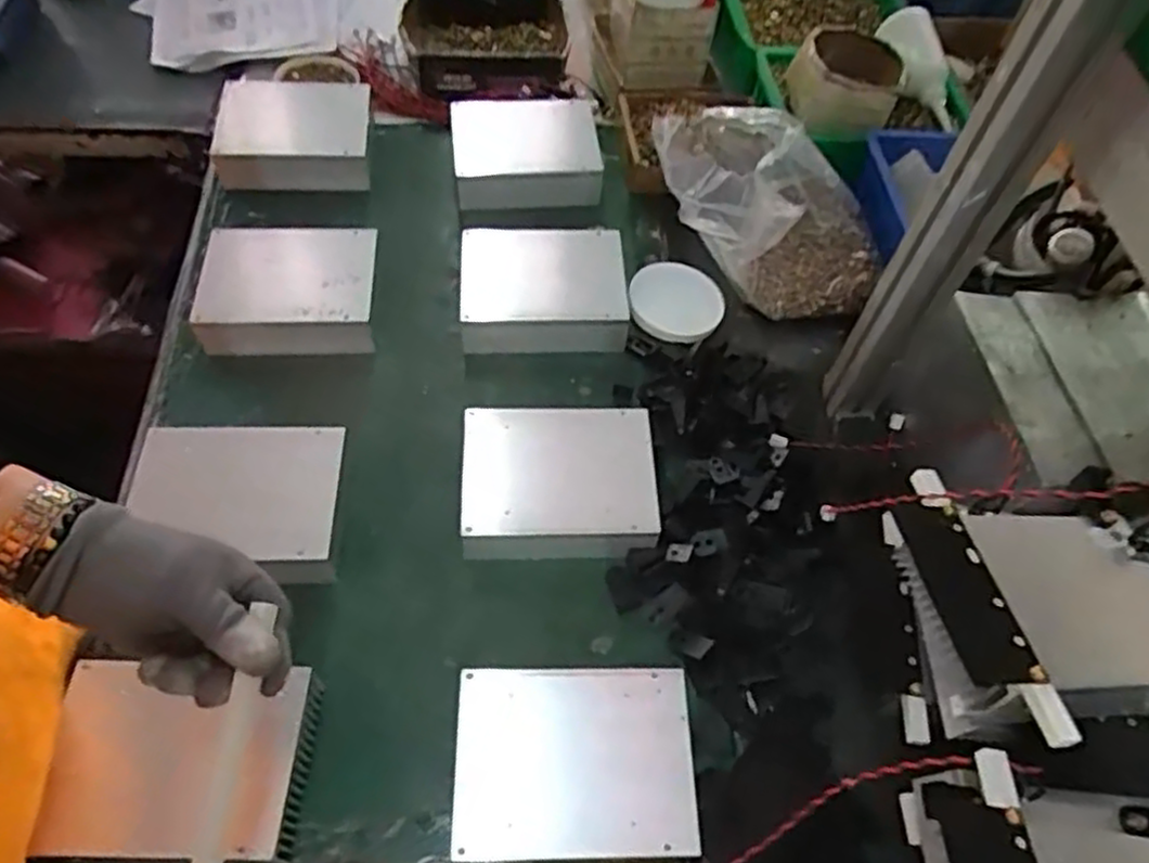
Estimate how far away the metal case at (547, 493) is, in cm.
68.1
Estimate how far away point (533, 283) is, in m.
0.78
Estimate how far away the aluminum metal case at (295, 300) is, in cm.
79.0
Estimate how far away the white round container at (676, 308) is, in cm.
82.0
